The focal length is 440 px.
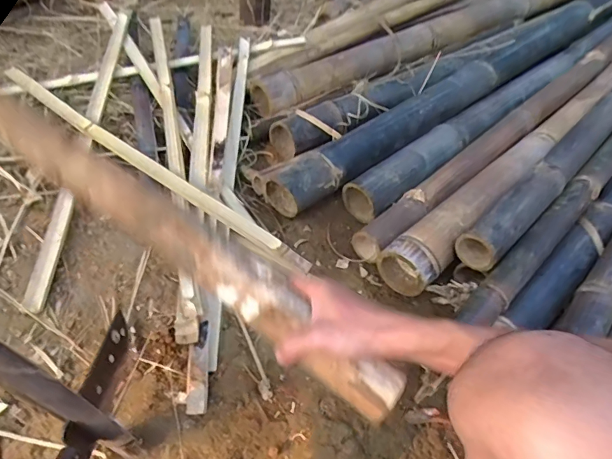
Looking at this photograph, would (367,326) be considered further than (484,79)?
No

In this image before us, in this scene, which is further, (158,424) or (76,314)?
(76,314)

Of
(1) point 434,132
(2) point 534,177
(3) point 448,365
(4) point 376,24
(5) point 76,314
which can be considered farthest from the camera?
(4) point 376,24

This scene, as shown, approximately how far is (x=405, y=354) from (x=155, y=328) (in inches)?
18.56

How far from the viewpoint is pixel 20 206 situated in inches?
33.79

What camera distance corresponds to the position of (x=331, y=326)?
1.361 feet

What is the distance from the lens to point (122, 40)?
1.18 metres

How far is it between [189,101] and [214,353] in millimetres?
673

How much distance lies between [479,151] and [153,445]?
0.87 m

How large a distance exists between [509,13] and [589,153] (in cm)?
105.4

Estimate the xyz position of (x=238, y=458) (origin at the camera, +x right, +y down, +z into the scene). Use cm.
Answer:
(-9.5, 32.3, 61.7)

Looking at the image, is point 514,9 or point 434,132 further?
point 514,9

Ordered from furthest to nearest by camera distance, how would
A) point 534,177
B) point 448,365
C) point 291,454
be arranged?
1. point 534,177
2. point 291,454
3. point 448,365

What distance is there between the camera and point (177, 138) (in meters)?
0.95

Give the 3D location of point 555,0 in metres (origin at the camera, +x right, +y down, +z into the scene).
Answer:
(1.245, -1.142, 2.259)

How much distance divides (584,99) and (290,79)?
2.575 feet

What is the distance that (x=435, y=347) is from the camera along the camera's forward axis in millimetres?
403

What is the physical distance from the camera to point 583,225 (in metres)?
0.87

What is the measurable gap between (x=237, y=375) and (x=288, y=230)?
317mm

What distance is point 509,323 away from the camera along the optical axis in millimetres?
721

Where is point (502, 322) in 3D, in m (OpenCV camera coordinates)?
(0.320, 0.152, 0.725)

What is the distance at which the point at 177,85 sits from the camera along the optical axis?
3.731 ft

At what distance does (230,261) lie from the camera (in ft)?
1.51
